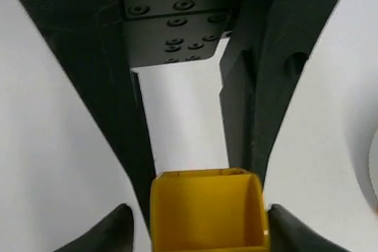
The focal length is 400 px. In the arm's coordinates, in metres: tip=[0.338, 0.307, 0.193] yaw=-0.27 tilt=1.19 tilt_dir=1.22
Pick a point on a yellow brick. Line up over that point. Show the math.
Yellow brick: at (210, 225)
Going straight down, the gripper lands at: (199, 217)
Gap right in the picture ≈ -0.001 m
Gap up in the picture ≈ -0.007 m
Picture right, in the arm's axes = (cos(yaw), sin(yaw)) = (cos(-0.27), sin(-0.27)) = (0.964, -0.267)
Picture up, in the arm's axes = (-sin(yaw), cos(yaw)) = (0.267, 0.964)
Move = gap right * picture right + gap up * picture up = -0.001 * (0.964, -0.267) + (-0.007) * (0.267, 0.964) = (-0.003, -0.006) m
Goal = tip + move = (0.338, 0.307) + (-0.003, -0.006) = (0.335, 0.301) m
Distance to move = sqrt((-0.003)^2 + (-0.006)^2) = 0.007 m
Lined up to begin with (within 0.02 m)? 0.007 < 0.02, so yes
